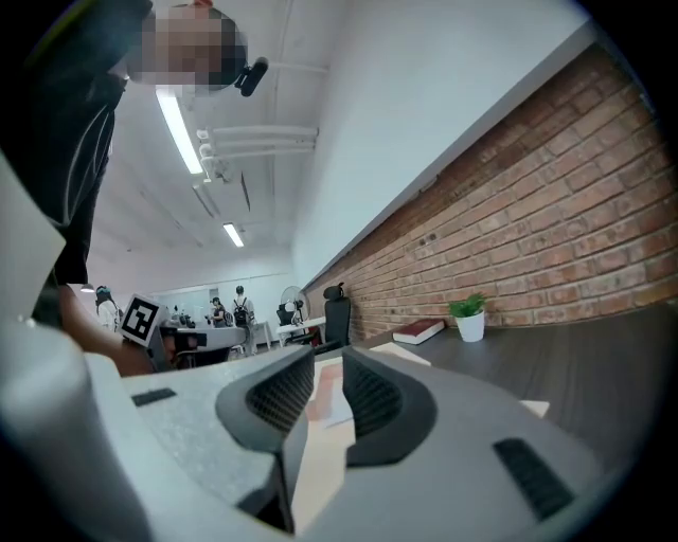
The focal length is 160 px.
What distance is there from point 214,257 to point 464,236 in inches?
224.23

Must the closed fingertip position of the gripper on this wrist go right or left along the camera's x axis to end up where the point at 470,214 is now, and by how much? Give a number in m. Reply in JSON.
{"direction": "right", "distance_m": 0.559}

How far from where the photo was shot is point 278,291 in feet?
15.304

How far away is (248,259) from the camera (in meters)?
4.621

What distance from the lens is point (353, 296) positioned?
1.669 metres

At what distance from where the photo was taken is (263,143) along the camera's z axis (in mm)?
1455

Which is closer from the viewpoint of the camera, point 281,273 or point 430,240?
point 430,240

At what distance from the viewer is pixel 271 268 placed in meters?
4.764

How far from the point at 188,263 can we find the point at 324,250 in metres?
4.981

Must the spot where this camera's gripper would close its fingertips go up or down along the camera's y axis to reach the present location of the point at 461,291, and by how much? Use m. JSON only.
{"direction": "down", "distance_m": 0.044}

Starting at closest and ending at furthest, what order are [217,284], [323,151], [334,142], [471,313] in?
[471,313], [334,142], [323,151], [217,284]

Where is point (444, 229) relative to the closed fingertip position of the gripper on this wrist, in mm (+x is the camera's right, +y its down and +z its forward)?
(517, -240, 529)

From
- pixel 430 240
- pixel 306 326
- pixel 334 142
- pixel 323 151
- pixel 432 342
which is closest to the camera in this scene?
pixel 432 342

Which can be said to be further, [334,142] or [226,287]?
[226,287]

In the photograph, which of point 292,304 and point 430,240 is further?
point 292,304

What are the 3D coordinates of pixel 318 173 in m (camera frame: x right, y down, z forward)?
(-0.173, -1.129, 1.691)

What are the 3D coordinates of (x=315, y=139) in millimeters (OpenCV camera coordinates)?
(-217, -1576, 1603)

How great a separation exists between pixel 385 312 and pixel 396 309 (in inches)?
5.84

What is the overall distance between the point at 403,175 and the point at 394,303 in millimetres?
793

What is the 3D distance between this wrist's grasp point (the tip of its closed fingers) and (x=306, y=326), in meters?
2.031

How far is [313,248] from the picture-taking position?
2.389m

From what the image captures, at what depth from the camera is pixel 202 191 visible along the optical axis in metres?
1.772

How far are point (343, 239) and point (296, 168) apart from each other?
6.016 feet

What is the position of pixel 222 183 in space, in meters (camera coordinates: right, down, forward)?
(-1.521, -1.193, 1.792)

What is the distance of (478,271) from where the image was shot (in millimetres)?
512

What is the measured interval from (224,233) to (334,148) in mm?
4071

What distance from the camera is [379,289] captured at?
119.6 centimetres
